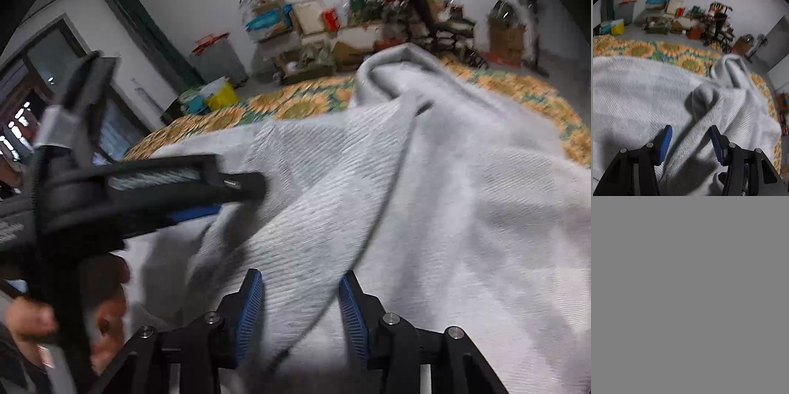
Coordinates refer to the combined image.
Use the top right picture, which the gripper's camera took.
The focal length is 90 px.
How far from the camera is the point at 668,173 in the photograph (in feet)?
0.319

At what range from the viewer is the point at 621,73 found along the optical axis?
139mm

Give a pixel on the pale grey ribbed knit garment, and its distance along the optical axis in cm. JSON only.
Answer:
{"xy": [634, 96], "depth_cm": 13.7}

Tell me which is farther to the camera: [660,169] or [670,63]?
[670,63]

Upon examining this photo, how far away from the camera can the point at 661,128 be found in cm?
13.6

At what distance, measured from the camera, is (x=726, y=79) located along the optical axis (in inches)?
9.17

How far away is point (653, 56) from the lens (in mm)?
197

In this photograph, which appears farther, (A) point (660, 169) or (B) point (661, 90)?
(B) point (661, 90)

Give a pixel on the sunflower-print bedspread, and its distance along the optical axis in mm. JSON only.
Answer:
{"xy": [668, 50], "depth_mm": 224}

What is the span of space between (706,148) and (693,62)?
0.206 meters

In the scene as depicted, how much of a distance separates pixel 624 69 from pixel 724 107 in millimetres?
201

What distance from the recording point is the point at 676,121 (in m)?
0.149

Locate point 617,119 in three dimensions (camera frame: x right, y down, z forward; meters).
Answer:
(-0.117, 0.032, 0.111)

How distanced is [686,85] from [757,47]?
121.70 inches

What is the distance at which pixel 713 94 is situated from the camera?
0.492ft

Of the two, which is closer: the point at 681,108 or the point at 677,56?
the point at 681,108

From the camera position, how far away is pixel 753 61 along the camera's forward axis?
2.441 metres

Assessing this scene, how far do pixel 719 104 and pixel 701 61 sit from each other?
16.0 centimetres

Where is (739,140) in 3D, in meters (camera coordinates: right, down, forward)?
(0.084, 0.072, 0.135)
